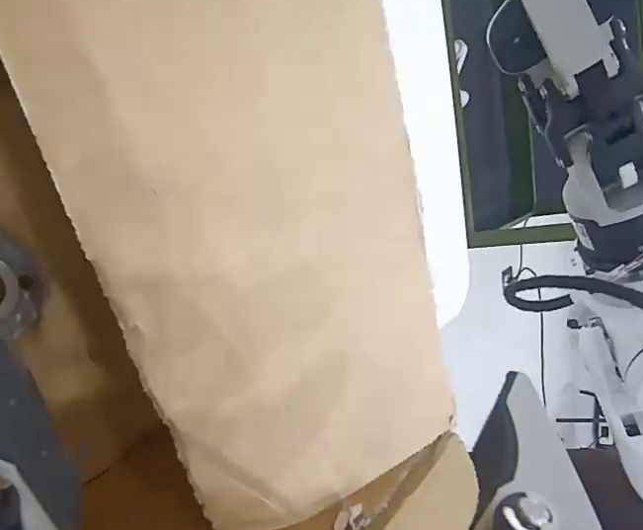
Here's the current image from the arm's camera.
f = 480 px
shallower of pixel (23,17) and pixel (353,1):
pixel (23,17)
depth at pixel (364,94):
18.0cm
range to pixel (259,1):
15.8cm
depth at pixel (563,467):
9.3cm
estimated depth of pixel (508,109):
117.5cm
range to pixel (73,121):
13.7cm
